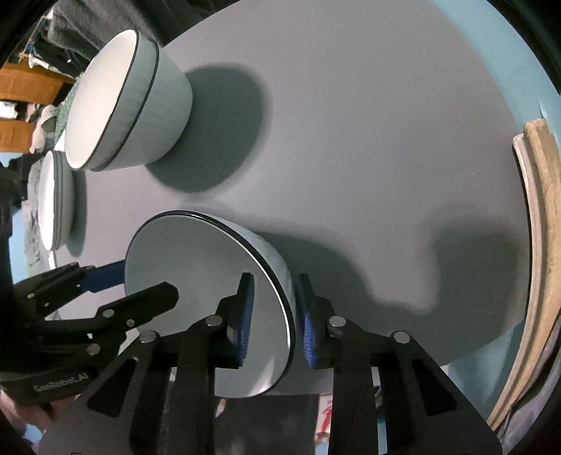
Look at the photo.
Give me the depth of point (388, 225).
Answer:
Close to 115 millimeters.
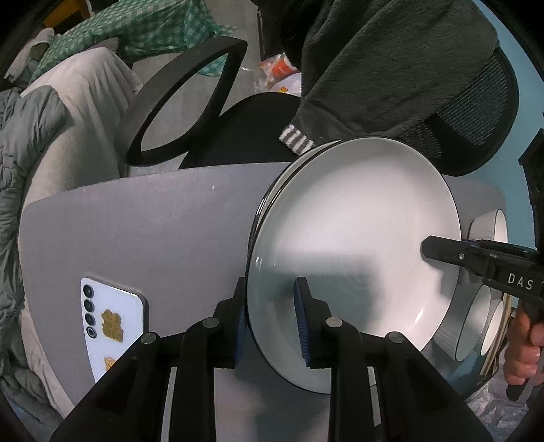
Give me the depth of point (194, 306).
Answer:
Close to 151 millimeters.
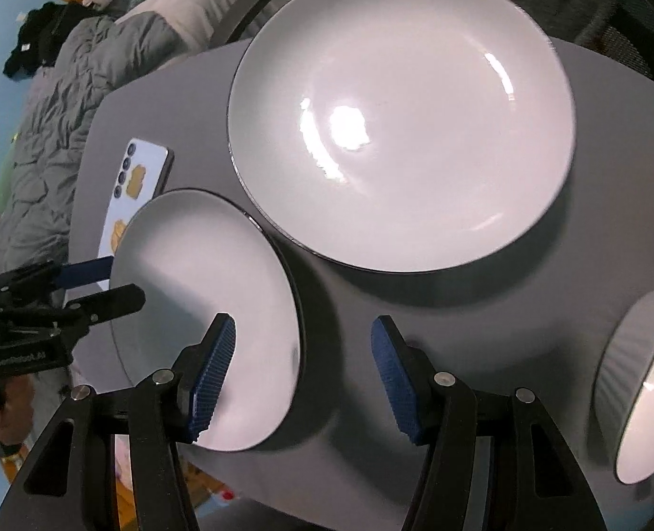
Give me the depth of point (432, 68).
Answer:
Close to 127 millimeters.
